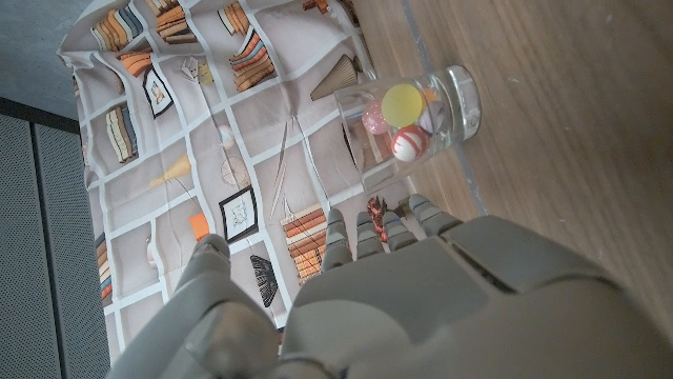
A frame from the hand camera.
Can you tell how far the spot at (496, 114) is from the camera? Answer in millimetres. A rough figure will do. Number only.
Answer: 168
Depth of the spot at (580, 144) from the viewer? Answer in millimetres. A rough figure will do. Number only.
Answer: 114
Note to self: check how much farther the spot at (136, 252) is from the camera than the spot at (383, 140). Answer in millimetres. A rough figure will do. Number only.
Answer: 402
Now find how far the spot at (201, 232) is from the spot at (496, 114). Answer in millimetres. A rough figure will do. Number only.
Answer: 626
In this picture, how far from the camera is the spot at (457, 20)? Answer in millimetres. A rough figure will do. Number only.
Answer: 179
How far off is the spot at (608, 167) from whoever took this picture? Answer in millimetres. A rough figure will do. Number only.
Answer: 105
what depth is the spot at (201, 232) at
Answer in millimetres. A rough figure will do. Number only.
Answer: 587
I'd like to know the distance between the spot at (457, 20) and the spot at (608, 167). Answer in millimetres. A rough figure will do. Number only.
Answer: 137
